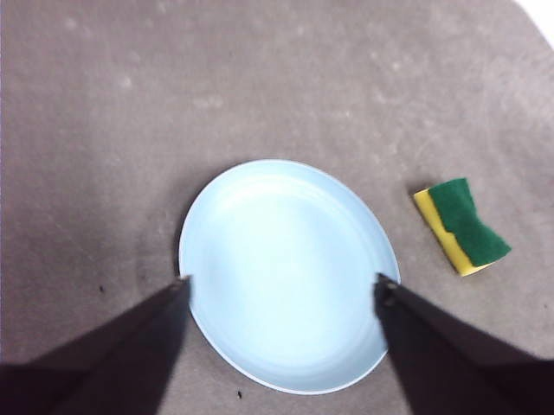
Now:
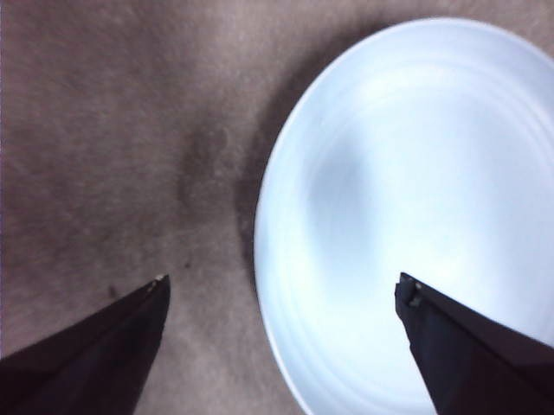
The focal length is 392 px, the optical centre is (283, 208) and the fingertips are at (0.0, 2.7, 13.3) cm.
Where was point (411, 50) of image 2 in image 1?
[261, 174]
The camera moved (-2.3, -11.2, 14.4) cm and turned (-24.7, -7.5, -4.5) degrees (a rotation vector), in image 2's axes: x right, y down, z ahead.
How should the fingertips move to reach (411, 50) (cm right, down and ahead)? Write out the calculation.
Same point in image 1: (261, 174)
Lens distortion: small
Without the rotation = (261, 174) rotated by (24.7, 7.5, 4.5) degrees = (324, -15)
Parallax in x = 324 − 411 = -87 px
Pixels from centre = 324 − 283 = 41 px
Depth = (focal length × move right − pixels from centre × move ahead) / parallax = (392 × (-2.3) − 41 × 14.4) / (-87) = (-901.6 − 590.4) / (-87) = -1492 / (-87) = 17.1 cm
Right of the camera = (x − centre x) × depth / focal length = (411 − 283) × 17.1 / 392 = 5.6 cm
Down from the camera = (y − centre y) × depth / focal length = (50 − 208) × 17.1 / 392 = -6.9 cm
Offset = (right, down, depth) − fingertips = (5.6, -6.9, 17.1) − (0.0, 2.7, 13.3) = (5.6, -9.6, 3.8) cm
Would closing now pinch that exact spot? no
